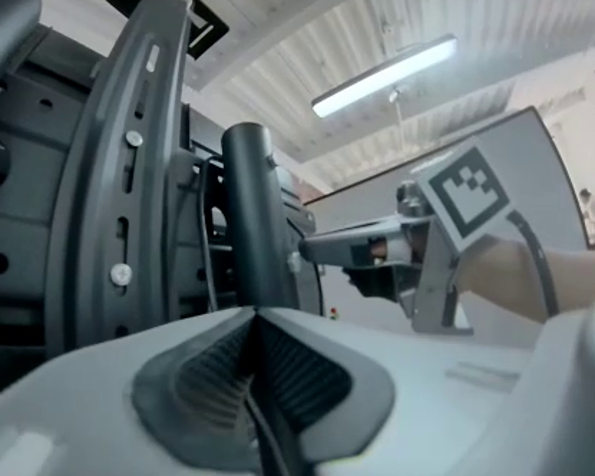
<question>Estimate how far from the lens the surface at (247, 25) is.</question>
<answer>37.4 inches</answer>
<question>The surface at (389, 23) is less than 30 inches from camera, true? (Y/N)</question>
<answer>N</answer>
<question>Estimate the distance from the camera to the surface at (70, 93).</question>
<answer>2.5 inches</answer>
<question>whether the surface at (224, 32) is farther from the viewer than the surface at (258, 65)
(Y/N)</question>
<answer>N</answer>
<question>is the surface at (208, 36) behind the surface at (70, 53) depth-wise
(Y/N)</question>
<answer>Y</answer>
